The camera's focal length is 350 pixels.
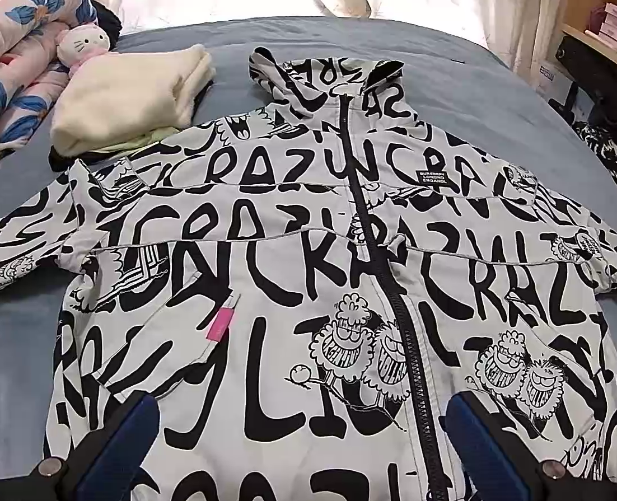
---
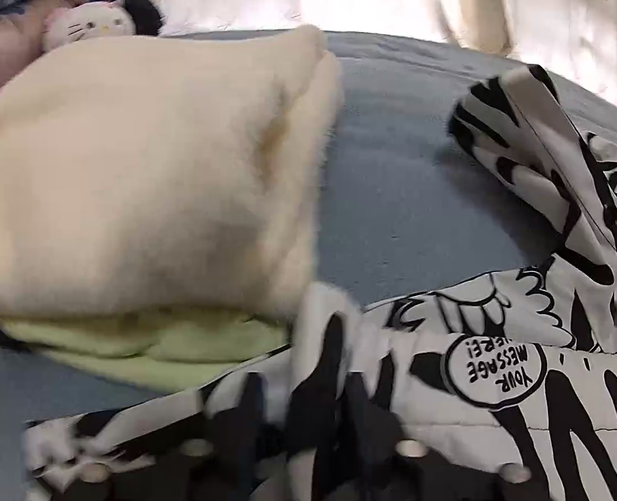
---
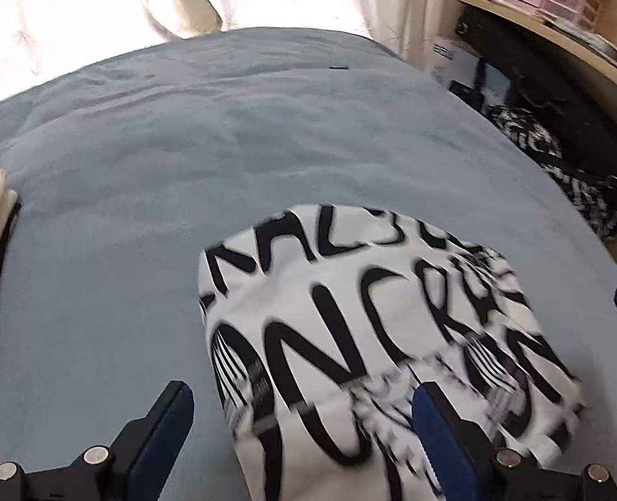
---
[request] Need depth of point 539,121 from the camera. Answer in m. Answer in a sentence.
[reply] It's 0.782 meters away.
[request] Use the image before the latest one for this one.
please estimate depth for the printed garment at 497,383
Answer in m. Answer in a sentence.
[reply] It's 0.116 meters away.
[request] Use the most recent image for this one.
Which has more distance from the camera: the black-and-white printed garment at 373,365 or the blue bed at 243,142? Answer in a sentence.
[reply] I'd go with the blue bed.
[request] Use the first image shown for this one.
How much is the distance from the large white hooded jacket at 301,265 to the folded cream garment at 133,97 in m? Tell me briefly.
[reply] About 0.429 meters, straight-line.
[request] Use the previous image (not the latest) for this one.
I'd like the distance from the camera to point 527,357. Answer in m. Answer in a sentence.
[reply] Its depth is about 0.123 meters.
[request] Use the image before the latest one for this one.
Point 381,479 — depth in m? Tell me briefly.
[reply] Maybe 0.062 meters.
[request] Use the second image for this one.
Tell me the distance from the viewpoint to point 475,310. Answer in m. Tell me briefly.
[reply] Approximately 0.144 meters.
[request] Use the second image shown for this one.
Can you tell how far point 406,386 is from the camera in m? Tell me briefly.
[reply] Around 0.117 meters.
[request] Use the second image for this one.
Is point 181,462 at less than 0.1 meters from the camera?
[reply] Yep.
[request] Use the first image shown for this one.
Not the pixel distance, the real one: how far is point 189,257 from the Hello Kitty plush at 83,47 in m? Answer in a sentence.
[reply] That's roughly 0.837 meters.
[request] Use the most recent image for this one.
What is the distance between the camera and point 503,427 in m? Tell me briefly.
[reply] About 0.210 meters.
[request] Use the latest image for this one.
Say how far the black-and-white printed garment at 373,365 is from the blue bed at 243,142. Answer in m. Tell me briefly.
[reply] Roughly 0.372 meters.
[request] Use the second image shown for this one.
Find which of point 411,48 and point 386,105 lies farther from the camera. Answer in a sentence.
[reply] It's point 411,48.
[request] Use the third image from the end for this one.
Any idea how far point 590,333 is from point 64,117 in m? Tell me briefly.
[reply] Just about 0.808 meters.
